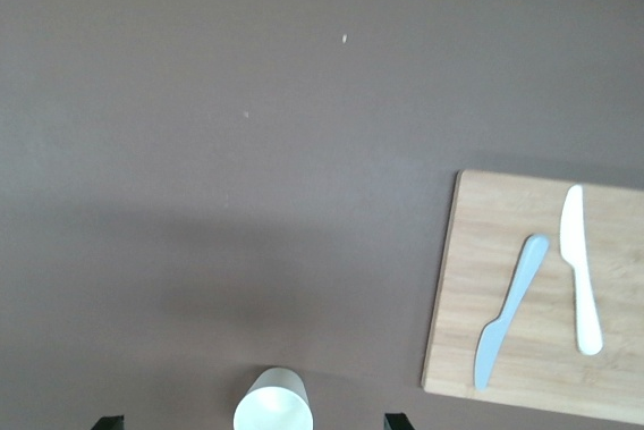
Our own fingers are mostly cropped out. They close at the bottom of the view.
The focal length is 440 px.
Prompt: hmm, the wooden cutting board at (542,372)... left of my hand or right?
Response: Right

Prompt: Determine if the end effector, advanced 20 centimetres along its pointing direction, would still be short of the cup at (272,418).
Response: Yes

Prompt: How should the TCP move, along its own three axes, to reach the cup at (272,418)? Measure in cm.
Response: 0.1 centimetres to the right, 14.9 centimetres down, 30.4 centimetres forward

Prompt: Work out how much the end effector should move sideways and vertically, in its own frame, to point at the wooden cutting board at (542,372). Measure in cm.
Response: 28.9 centimetres to the right, 9.3 centimetres down

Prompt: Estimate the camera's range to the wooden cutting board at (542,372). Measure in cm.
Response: 46.3 centimetres

